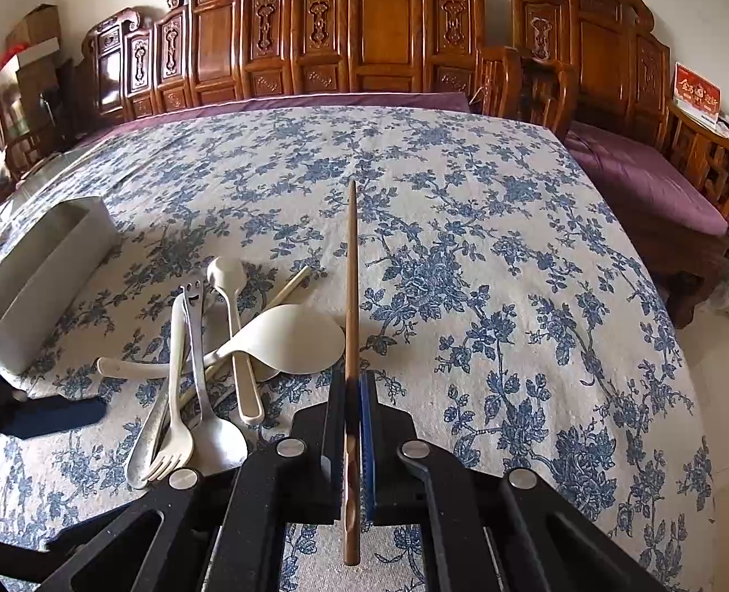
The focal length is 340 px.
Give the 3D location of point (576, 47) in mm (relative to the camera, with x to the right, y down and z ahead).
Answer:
(772, -890, 811)

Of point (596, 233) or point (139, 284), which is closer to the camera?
point (139, 284)

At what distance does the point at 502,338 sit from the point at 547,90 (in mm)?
770

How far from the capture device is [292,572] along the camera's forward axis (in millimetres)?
122

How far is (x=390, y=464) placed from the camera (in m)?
0.077

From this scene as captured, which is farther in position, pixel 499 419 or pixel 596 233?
pixel 596 233

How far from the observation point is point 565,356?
0.658ft

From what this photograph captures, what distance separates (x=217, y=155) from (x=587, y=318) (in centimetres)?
50.1

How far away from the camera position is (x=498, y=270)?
0.854ft

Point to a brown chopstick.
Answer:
(352, 277)

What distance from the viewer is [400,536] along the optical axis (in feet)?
0.443

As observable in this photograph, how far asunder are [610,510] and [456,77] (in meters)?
1.261

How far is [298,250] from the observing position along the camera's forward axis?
0.281 m

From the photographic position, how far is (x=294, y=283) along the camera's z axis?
0.810 ft

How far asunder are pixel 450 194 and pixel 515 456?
265mm

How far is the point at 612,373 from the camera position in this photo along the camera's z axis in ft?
0.618

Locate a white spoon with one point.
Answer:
(234, 333)

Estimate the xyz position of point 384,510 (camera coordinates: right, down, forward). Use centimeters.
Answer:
(0.5, 4.8, 6.6)

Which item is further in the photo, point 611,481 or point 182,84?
point 182,84
